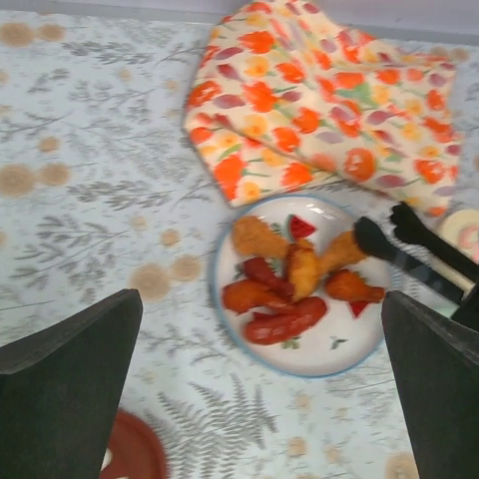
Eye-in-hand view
Does the right side of the frame lie nearer to the orange flower cloth at (317,110) than the left side does?
a: yes b: no
a
To come at the lid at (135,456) from its side facing the gripper, should you approach it from its left or right, in the camera's view?
a: left b: right
b
Suppose someone pokes the lid so it slides right in the picture; does it go toward the centre or away from the centre of the frame?
a: away from the centre b: toward the centre
b
